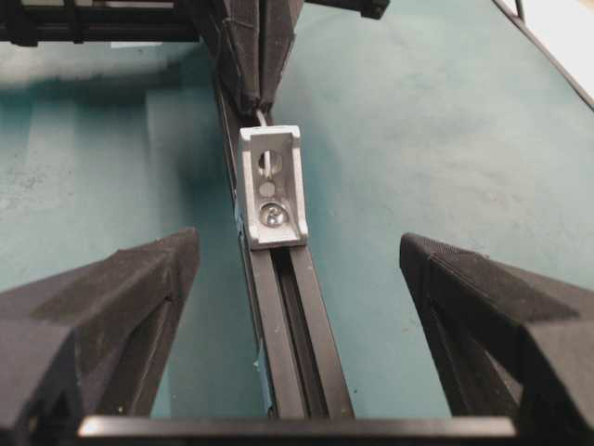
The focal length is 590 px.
Find the distance between the black rail at (292, 344) and the camera. In cm, please.
=> ~16.7 cm.
Looking at this photo, what's the depth of the small silver bracket? In cm, please.
=> ~19.6 cm.
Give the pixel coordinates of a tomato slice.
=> No tomato slice in this image.
So how far away from us is the spot at (181, 59) in this picture? In cm, please.
=> ~32.4 cm.
